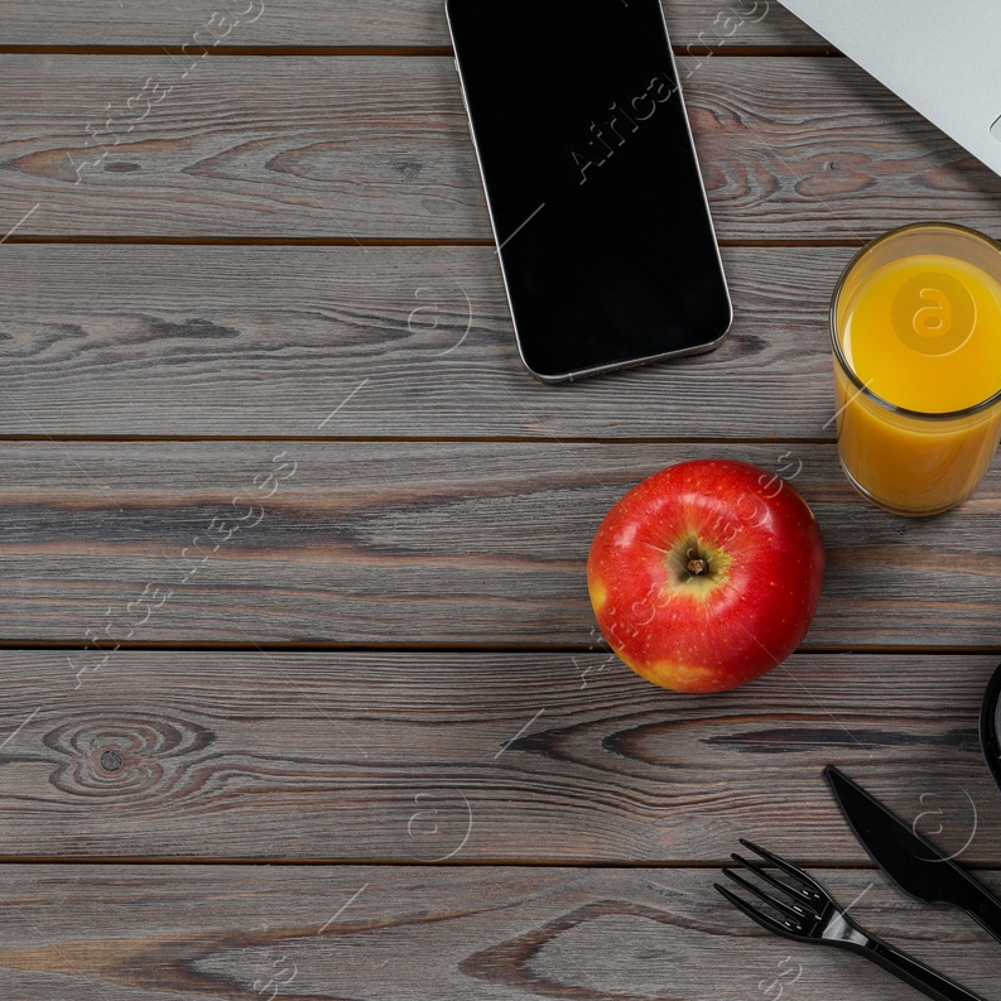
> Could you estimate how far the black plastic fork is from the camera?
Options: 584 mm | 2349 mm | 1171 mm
584 mm
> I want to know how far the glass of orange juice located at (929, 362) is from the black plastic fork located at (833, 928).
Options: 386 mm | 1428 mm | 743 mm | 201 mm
201 mm
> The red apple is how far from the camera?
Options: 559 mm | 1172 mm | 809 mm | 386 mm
559 mm
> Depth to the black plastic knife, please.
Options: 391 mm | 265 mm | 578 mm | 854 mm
578 mm
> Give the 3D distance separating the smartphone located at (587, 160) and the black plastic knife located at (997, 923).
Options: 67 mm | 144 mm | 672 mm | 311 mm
311 mm
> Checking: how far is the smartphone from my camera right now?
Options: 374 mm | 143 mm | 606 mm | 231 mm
606 mm
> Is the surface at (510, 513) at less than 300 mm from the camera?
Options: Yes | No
No
